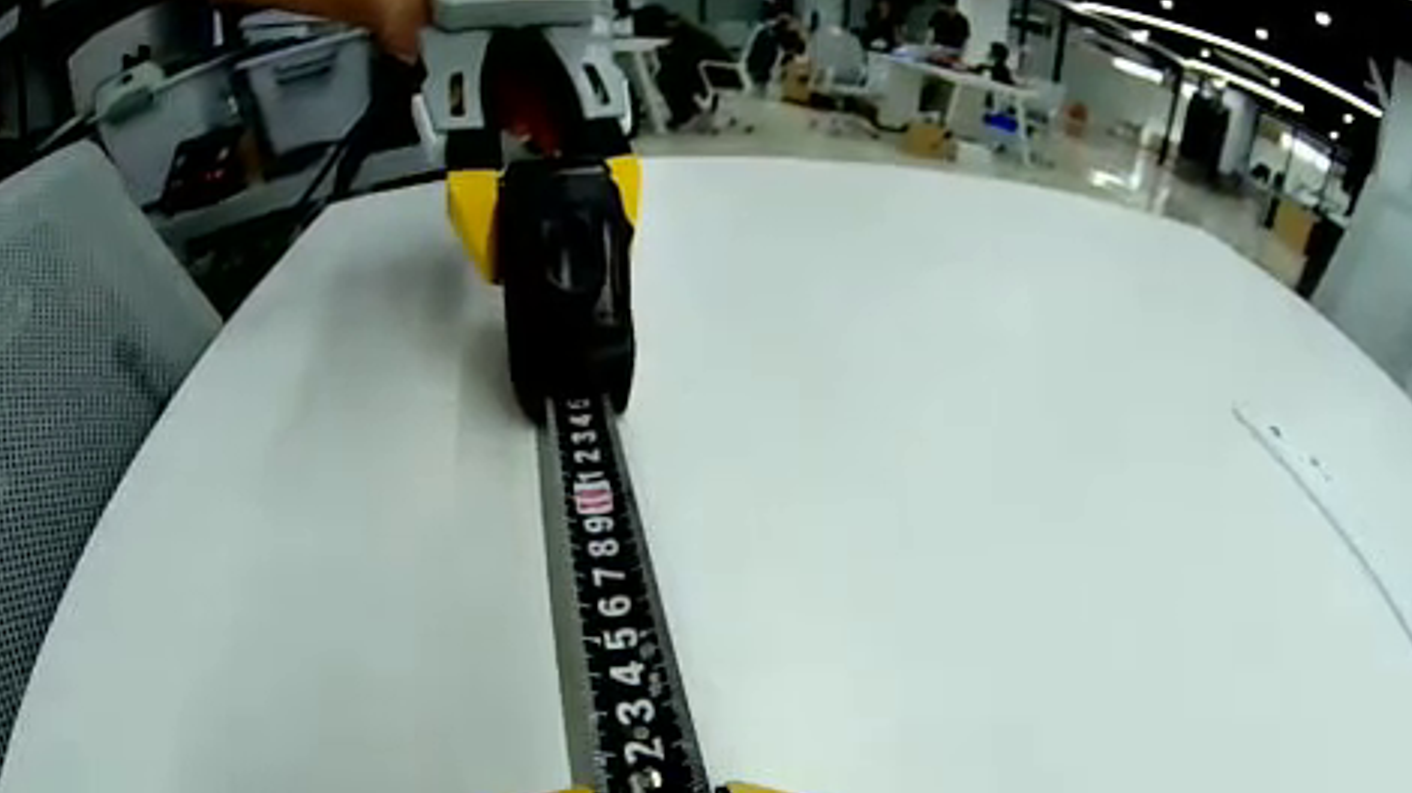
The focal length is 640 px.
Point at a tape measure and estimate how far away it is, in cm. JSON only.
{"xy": [632, 728], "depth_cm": 12.9}
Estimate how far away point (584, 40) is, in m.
0.259
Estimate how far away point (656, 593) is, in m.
0.162
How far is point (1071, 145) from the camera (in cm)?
384.9
